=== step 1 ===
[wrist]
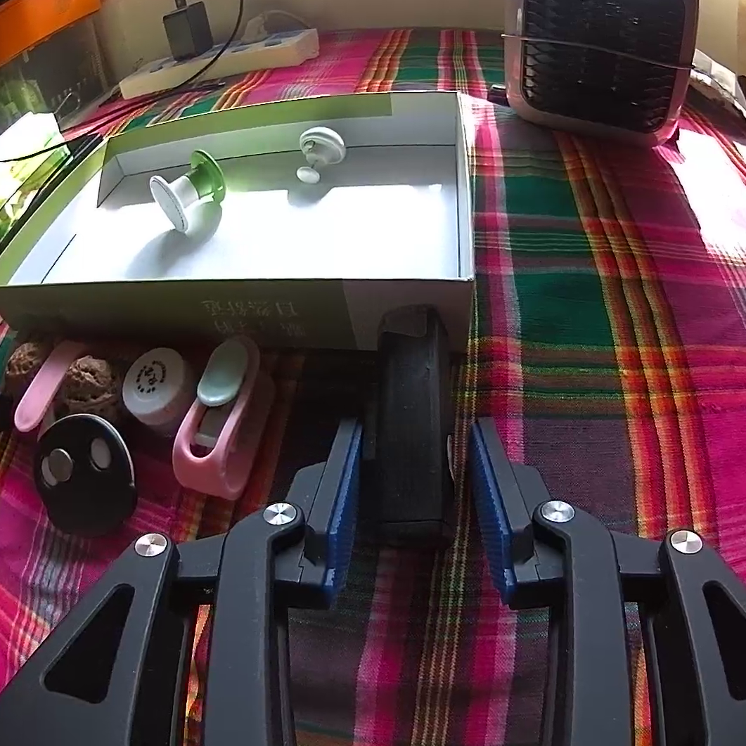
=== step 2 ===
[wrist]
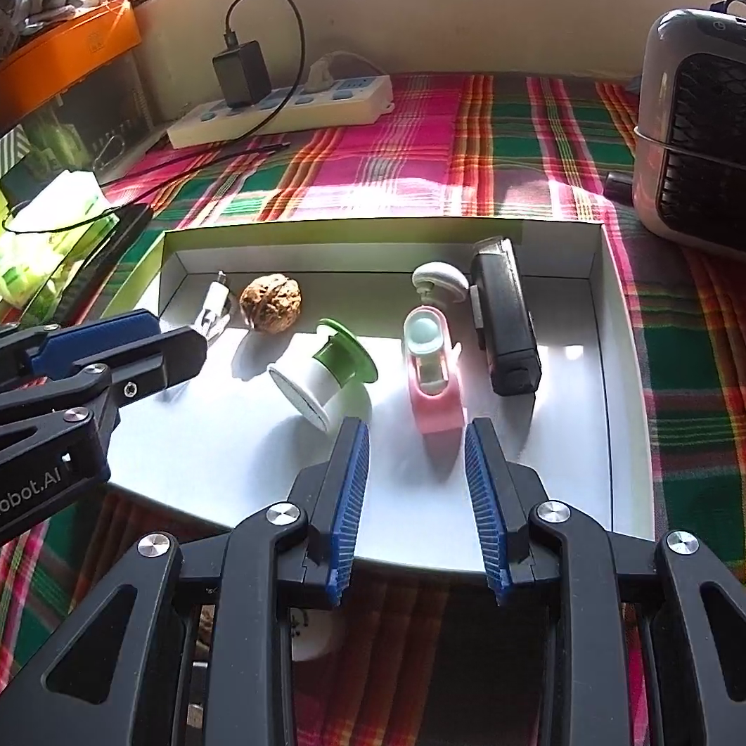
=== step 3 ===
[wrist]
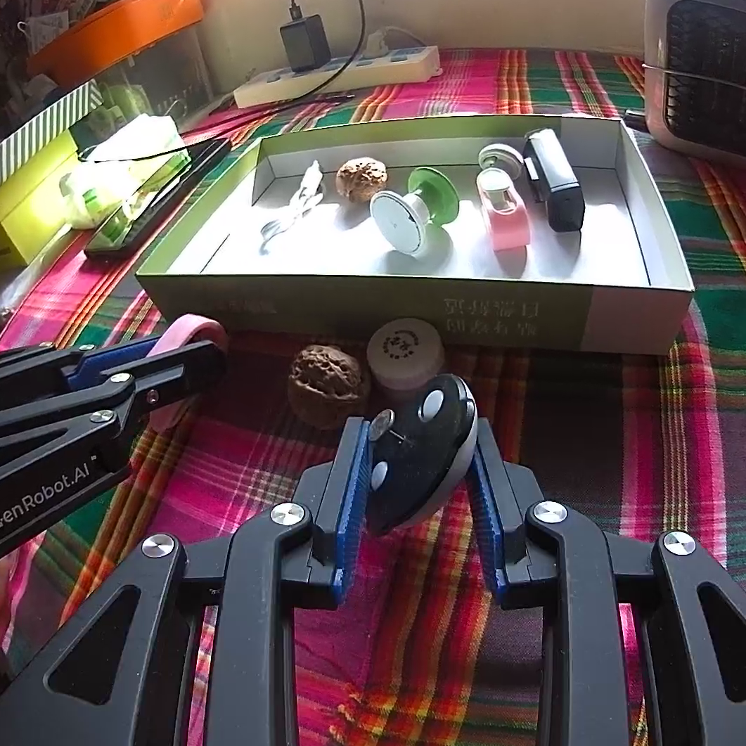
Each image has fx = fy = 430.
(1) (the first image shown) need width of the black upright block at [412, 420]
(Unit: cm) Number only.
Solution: 2.0
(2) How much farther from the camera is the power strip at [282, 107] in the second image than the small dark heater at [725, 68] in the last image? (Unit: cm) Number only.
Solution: 18.9
